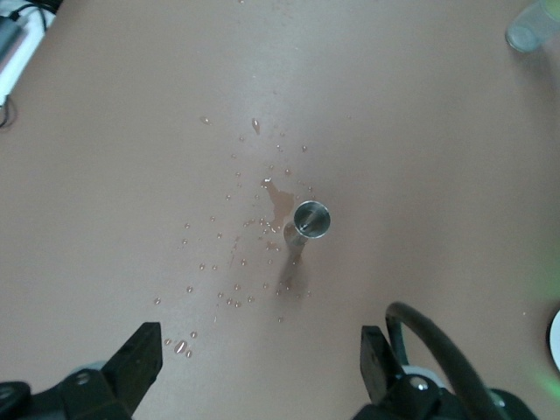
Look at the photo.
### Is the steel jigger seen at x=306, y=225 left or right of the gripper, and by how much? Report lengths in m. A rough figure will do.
0.04 m to the right, roughly.

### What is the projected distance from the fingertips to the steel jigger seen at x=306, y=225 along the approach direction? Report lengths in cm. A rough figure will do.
That'd be 28 cm.

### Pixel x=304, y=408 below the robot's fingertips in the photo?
Yes.

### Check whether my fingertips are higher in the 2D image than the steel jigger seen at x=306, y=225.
No.

